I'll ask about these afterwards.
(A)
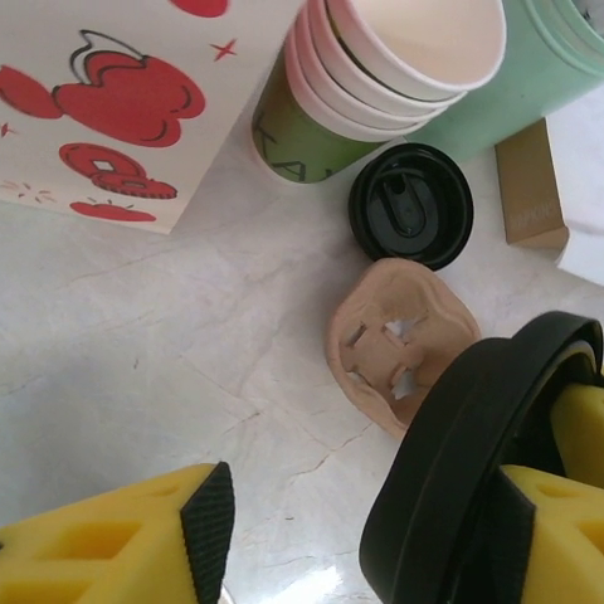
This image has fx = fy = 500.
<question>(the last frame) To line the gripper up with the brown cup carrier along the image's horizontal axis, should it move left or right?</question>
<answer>right</answer>
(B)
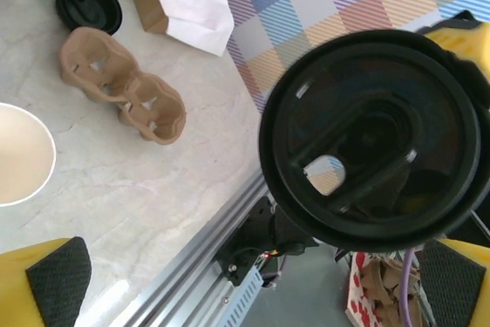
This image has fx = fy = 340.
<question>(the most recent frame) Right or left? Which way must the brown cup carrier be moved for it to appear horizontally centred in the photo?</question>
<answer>right</answer>
